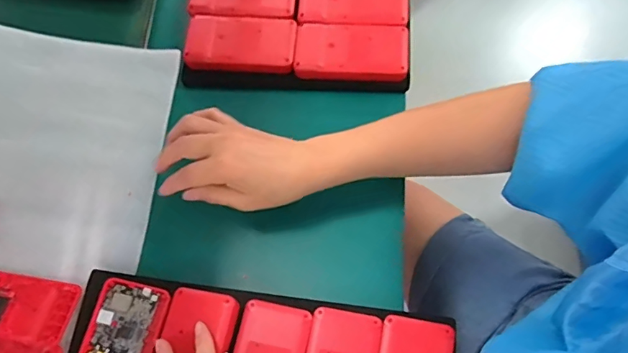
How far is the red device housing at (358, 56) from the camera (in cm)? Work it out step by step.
Edge pixels: (295, 51), (409, 55)
Physical span ≈ 12.5 cm
Span in the image = √((409 − 295)² + (55 − 51)²) = 114 px
Focal length ≈ 480 px
Distance from the camera = focal length × physical span / span in the image = 480 × 12.5 / 114 = 52.6 cm
